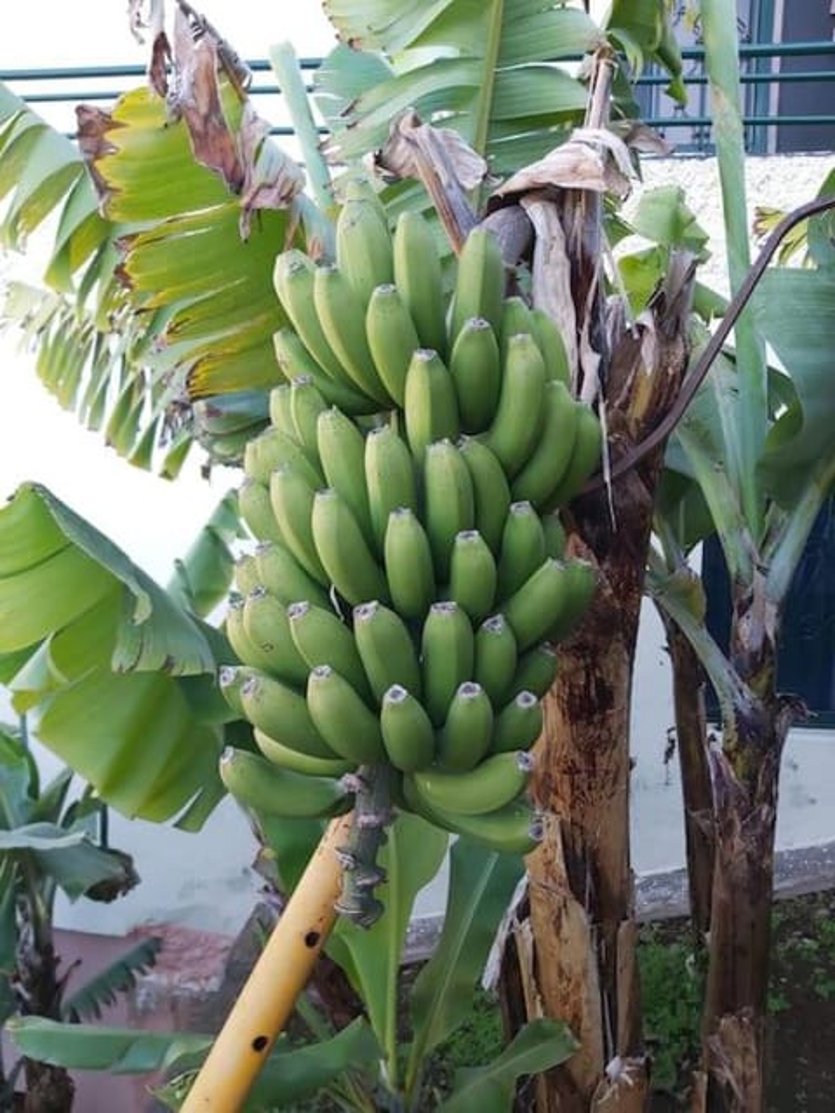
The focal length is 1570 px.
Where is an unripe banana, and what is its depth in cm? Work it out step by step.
Position in the image: (519, 406)
Endpoints: (508, 477), (527, 334)
Size in pixels = sqrt((527 - 508)^2 + (477 - 334)^2) = 144 px
Actual size ≈ 13.4 cm
Depth = focal length * actual size / size in pixels = 1570 * 13.4 / 144 = 146.1 cm
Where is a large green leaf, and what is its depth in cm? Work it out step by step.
Position in the image: (392, 926)
Endpoints: (390, 1068), (418, 816)
Size in pixels = sqrt((418 - 390)^2 + (1068 - 816)^2) = 254 px
Actual size ≈ 34.7 cm
Depth = focal length * actual size / size in pixels = 1570 * 34.7 / 254 = 214.5 cm
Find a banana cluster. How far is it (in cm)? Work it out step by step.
Position in the image: (404, 536)
Endpoints: (399, 802), (420, 218)
Size in pixels = sqrt((420 - 399)^2 + (802 - 218)^2) = 584 px
Actual size ≈ 54.4 cm
Depth = focal length * actual size / size in pixels = 1570 * 54.4 / 584 = 146.2 cm
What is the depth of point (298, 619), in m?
1.403
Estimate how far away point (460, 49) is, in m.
1.982
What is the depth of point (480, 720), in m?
1.388
